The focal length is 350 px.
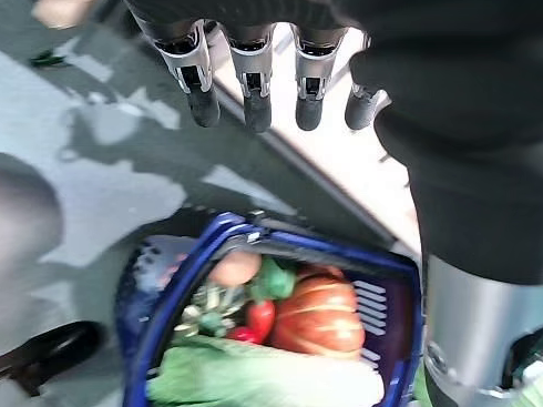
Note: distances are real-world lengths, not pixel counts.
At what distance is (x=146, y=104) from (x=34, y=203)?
0.25m

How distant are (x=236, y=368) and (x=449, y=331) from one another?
44.3cm

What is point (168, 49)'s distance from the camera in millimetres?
130

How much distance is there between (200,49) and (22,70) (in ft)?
1.92

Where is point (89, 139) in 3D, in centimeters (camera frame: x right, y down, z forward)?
(-31.7, -11.3, 62.5)

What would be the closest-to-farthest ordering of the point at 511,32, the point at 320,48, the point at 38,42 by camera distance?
the point at 511,32
the point at 320,48
the point at 38,42

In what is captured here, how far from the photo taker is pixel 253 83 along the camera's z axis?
16.6 cm

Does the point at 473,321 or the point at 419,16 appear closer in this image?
the point at 419,16

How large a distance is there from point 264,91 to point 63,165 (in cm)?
56.6

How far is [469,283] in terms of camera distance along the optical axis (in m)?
0.07

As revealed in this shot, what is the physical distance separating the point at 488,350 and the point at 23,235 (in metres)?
0.70

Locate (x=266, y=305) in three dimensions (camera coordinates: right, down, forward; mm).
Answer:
(-8, 171, 586)

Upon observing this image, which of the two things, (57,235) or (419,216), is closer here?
(419,216)

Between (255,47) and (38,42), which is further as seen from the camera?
(38,42)

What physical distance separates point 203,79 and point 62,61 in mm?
564

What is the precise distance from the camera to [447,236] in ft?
0.22

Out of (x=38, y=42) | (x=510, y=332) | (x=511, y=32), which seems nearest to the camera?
(x=511, y=32)

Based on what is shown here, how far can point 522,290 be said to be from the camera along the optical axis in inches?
2.48

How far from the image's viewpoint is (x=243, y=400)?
46.9cm

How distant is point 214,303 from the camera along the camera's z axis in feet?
1.79

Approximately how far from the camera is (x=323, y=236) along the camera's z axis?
0.45m

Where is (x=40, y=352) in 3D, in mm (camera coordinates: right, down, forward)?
(-352, 227, 554)

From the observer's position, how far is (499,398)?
80 millimetres
